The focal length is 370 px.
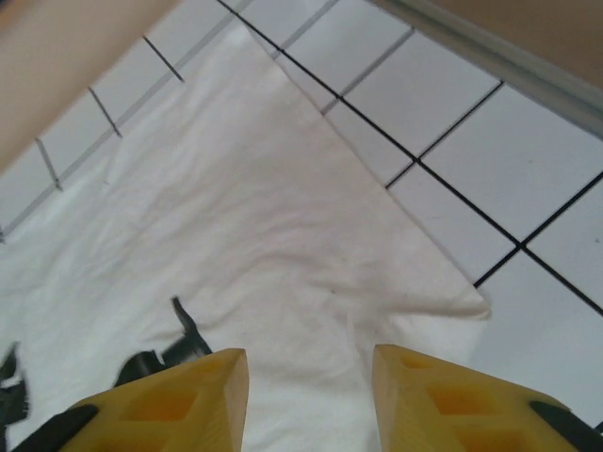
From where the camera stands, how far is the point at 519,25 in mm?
300

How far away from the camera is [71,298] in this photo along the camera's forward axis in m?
0.385

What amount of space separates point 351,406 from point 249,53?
36.4 cm

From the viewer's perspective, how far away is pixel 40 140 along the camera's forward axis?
496mm

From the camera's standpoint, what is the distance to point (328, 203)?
1.036 ft

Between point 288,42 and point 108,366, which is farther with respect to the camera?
point 288,42

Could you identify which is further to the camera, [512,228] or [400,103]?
[400,103]

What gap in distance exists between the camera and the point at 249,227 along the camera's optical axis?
33.6 cm

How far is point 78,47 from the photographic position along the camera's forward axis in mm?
467

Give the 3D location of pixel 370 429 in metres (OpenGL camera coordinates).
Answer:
(0.047, -0.135, -0.250)

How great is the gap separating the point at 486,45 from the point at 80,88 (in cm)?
49.2

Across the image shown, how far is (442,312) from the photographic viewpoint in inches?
10.15

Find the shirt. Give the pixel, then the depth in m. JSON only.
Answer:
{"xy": [471, 301], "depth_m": 0.253}

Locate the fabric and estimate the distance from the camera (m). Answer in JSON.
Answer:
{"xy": [236, 217], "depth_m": 0.344}

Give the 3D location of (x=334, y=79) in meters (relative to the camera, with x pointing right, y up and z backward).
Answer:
(0.032, 0.144, -0.355)

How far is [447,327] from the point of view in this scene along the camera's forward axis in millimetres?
254

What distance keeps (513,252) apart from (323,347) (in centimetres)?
15.0

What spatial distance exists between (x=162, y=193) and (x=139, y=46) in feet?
0.772

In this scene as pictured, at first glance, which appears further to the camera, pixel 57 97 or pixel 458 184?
pixel 57 97
